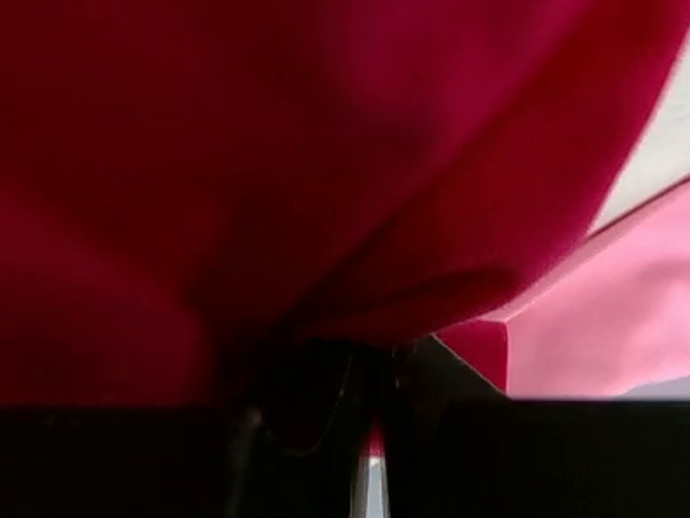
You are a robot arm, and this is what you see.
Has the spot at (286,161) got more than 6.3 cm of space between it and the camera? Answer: yes
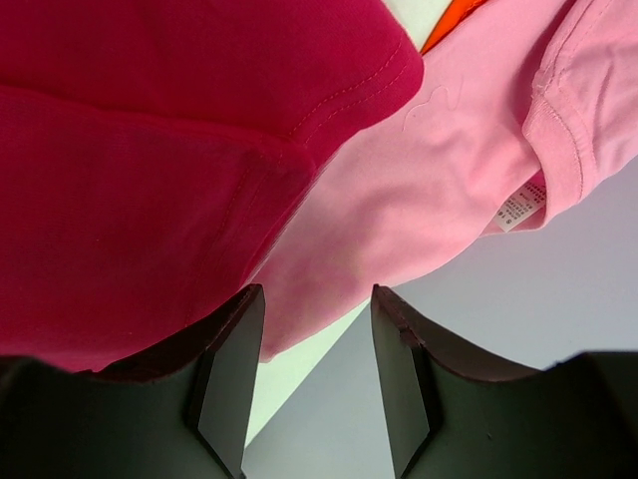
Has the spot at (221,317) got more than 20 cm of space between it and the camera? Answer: no
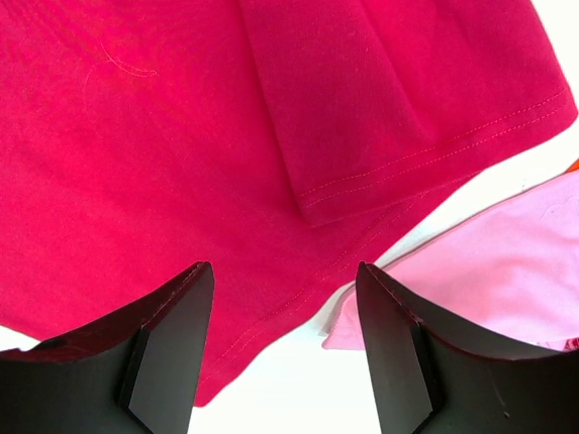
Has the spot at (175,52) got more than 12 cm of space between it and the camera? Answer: yes
